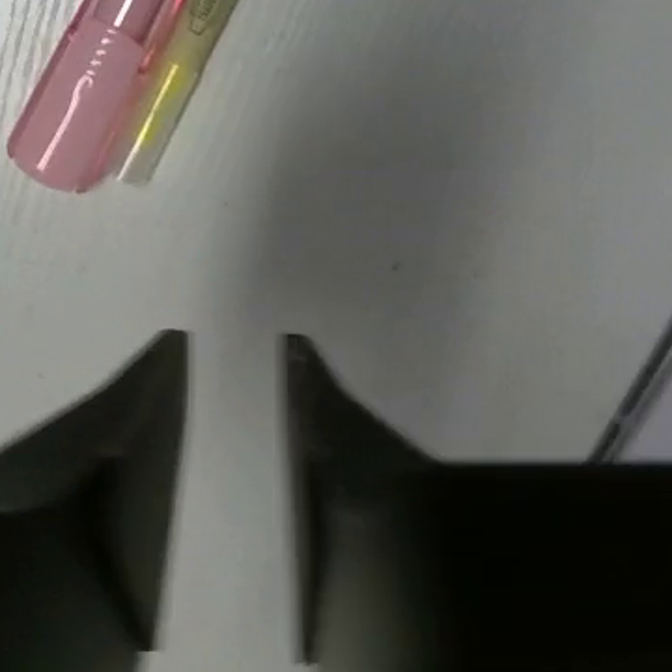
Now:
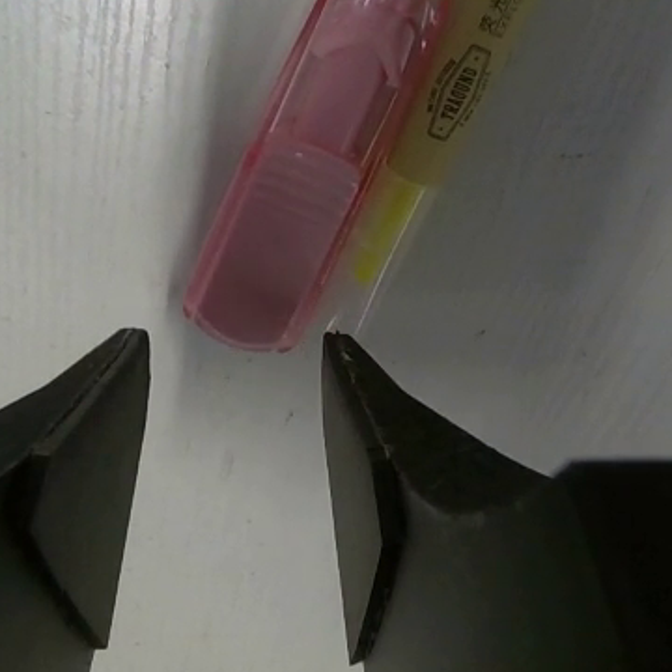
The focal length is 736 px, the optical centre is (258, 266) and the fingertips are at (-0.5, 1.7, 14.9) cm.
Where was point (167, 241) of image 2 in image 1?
[1, 102]
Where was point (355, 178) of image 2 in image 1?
[139, 56]
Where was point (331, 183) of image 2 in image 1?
[123, 56]
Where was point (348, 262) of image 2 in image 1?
[132, 122]
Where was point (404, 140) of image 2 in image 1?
[174, 33]
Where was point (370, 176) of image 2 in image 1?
[150, 55]
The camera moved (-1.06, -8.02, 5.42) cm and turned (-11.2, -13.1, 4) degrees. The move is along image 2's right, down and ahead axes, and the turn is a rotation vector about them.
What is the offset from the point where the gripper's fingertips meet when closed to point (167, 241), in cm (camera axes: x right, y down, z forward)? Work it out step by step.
Match in image 1: (1, 102)
Lens distortion: small
With the camera's turn undone = (1, 102) rotated by (11.2, 13.1, -4) degrees = (153, -31)
Disparity in y = -31 - 241 = -272 px
Pixels from centre = -31 - 266 = -297 px
Depth = (focal length · move down - pixels from centre · move ahead) / disparity = (736 · (-8.02) - (-297) · 5.42) / (-272) = (-5902.72 - (-1609.74)) / (-272) = -4292.98 / (-272) = 15.8 cm
Right of the camera = (x - centre x) · depth / focal length = (167 - 258) · 15.8 / 736 = -2.0 cm
Down from the camera = (y - centre y) · depth / focal length = (241 - 266) · 15.8 / 736 = -0.5 cm
From the fingertips = (right, down, depth) - fingertips = (-2.0, -0.5, 15.8) - (-0.5, 1.7, 14.9) = (-1.5, -2.2, 0.9) cm
Between the fingers? no
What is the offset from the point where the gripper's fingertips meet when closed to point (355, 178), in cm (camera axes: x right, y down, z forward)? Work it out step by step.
Match in image 1: (139, 56)
Lens distortion: small
With the camera's turn undone = (139, 56) rotated by (11.2, 13.1, -4) degrees = (286, -104)
Disparity in y = -104 - 178 = -282 px
Pixels from centre = -104 - 266 = -370 px
Depth = (focal length · move down - pixels from centre · move ahead) / disparity = (736 · (-8.02) - (-370) · 5.42) / (-282) = (-5902.72 - (-2005.4)) / (-282) = -3897.32 / (-282) = 13.8 cm
Right of the camera = (x - centre x) · depth / focal length = (355 - 258) · 13.8 / 736 = 1.8 cm
Down from the camera = (y - centre y) · depth / focal length = (178 - 266) · 13.8 / 736 = -1.7 cm
From the fingertips = (right, down, depth) - fingertips = (1.8, -1.7, 13.8) - (-0.5, 1.7, 14.9) = (2.3, -3.4, -1.1) cm
Between the fingers? no
